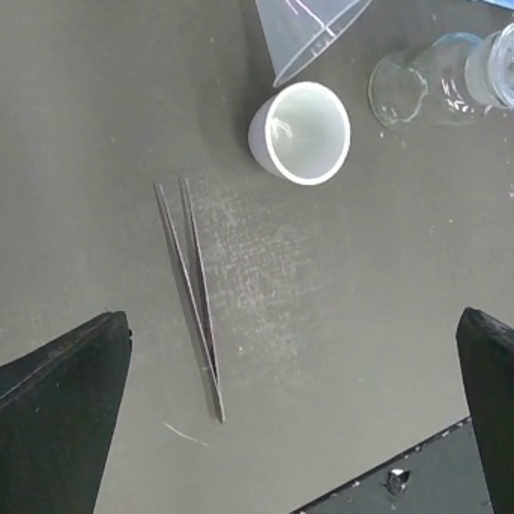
Reading the image from right to left, which do you come to first, the small white cup located at (301, 128) or the tweezers located at (197, 295)?
A) the tweezers
B) the small white cup
B
If a zoomed-in crop is centered on the funnel located at (307, 8) and I want it on the tweezers located at (197, 295) instead, which way do I slide the crop, left or right?
A) left
B) right
A
Reading the photo as a north-up map, which of the small white cup located at (301, 128) or the tweezers located at (197, 295) would you reach first when walking in from its northern edge?
A) the small white cup
B) the tweezers
A
